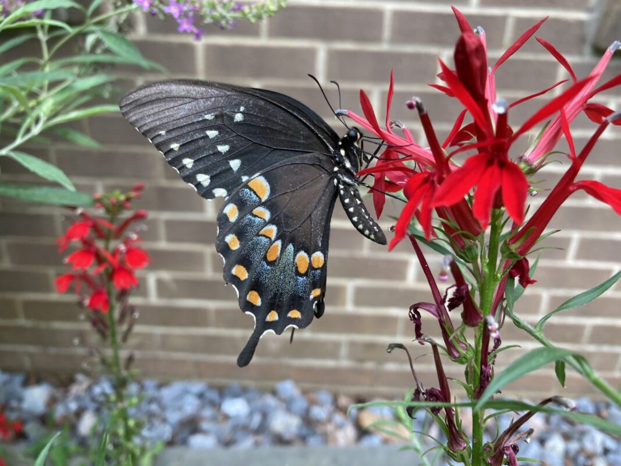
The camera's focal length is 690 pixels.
Point column 465, row 49 or point column 510, row 267, farther from camera?
point column 510, row 267
How far do you reckon the green leaf at column 521, row 370 is from the red flower petal at column 550, row 108? (in millimetres)
68
Estimate the distance from the camera to point column 517, row 204. (in millimetres)
182
How far is the red flower petal at column 550, row 108 from where the picture was taken? (in millimetres)
178
Depth estimate for the green leaf at column 521, row 370, please. (in millimetres)
180
What's the distance to point column 474, row 55 from the camera position? (in millimetres)
181
what's the real distance point column 465, row 49 to point column 474, row 55
(in millimetres)
3
dist point column 510, row 267 to point column 517, row 204? (in millimetres)
35
